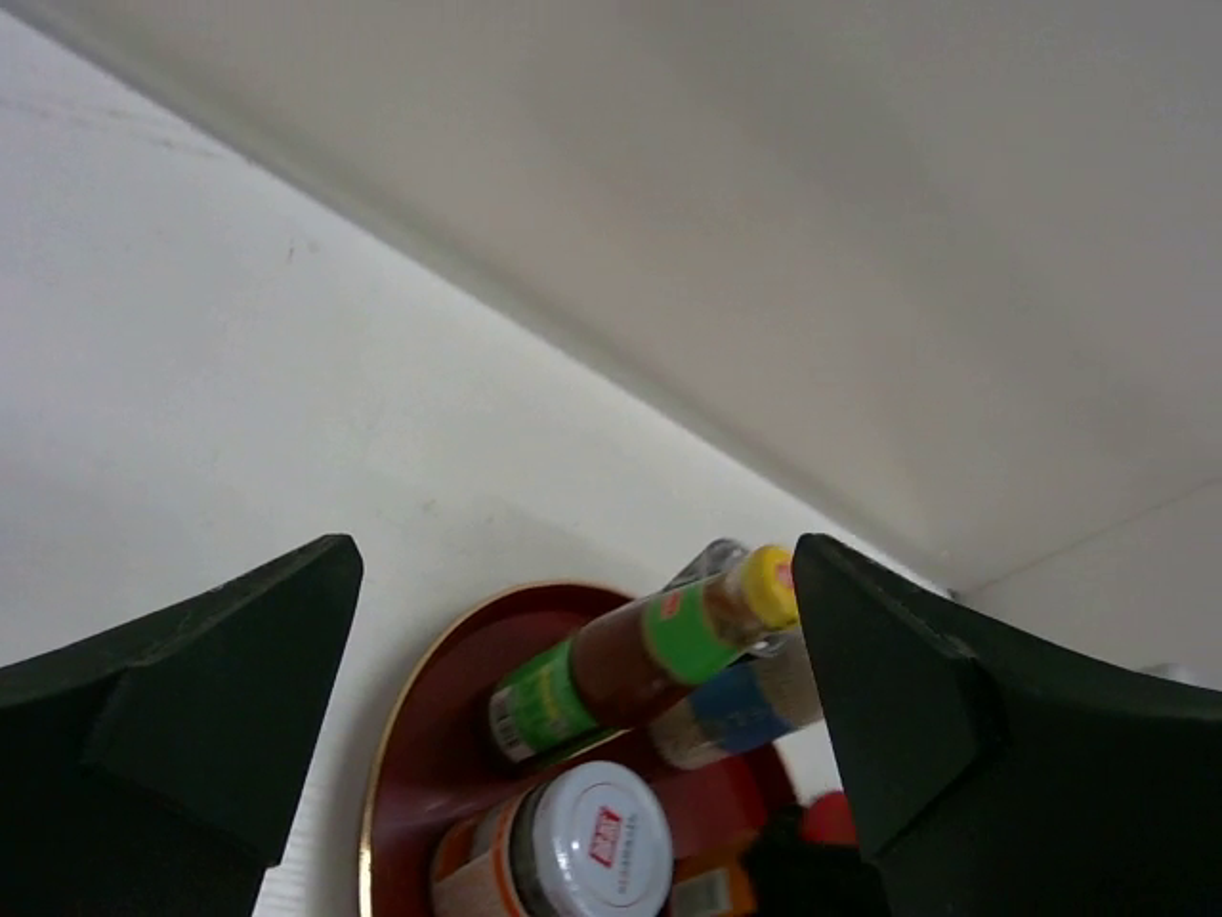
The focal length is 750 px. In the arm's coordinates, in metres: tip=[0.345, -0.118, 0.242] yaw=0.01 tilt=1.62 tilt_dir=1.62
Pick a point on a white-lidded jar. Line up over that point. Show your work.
White-lidded jar: pixel (579, 845)
Going straight down, the gripper lands at: (196, 838)
Gap right in the image ~ 0.110 m
Gap up in the image ~ -0.003 m
Image right, in the arm's axes = (cos(yaw), sin(yaw)) = (cos(0.01), sin(0.01)) = (1.000, 0.010)
Image up, in the arm's axes = (-sin(yaw), cos(yaw)) = (-0.010, 1.000)
Move = gap right * image right + gap up * image up = 0.110 * (1.000, 0.010) + (-0.003) * (-0.010, 1.000) = (0.110, -0.002) m
New position = tip + move = (0.345, -0.118) + (0.110, -0.002) = (0.455, -0.120) m
Distance to move = sqrt(0.110**2 + (-0.002)**2) = 0.110 m
Lined up before the move (within 0.02 m)? 0.110 >= 0.02, so no
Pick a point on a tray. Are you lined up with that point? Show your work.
Tray: pixel (434, 774)
Going straight down, the gripper lands at: (196, 838)
Gap right in the image ~ 0.093 m
Gap up in the image ~ 0.046 m
Image right, in the arm's axes = (cos(yaw), sin(yaw)) = (cos(0.01), sin(0.01)) = (1.000, 0.010)
Image up, in the arm's axes = (-sin(yaw), cos(yaw)) = (-0.010, 1.000)
Move = gap right * image right + gap up * image up = 0.093 * (1.000, 0.010) + 0.046 * (-0.010, 1.000) = (0.093, 0.047) m
New position = tip + move = (0.345, -0.118) + (0.093, 0.047) = (0.438, -0.071) m
Distance to move = sqrt(0.093**2 + 0.047**2) = 0.104 m
Lined up (within 0.02 m)? 0.104 >= 0.02, so no
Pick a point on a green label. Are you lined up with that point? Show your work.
Green label: pixel (537, 711)
Going straight down, the gripper lands at: (196, 838)
Gap right in the image ~ 0.116 m
Gap up in the image ~ 0.066 m
Image right, in the arm's axes = (cos(yaw), sin(yaw)) = (cos(0.01), sin(0.01)) = (1.000, 0.010)
Image up, in the arm's axes = (-sin(yaw), cos(yaw)) = (-0.010, 1.000)
Move = gap right * image right + gap up * image up = 0.116 * (1.000, 0.010) + 0.066 * (-0.010, 1.000) = (0.115, 0.067) m
New position = tip + move = (0.345, -0.118) + (0.115, 0.067) = (0.460, -0.051) m
Distance to move = sqrt(0.115**2 + 0.067**2) = 0.133 m
Lined up (within 0.02 m)? 0.133 >= 0.02, so no
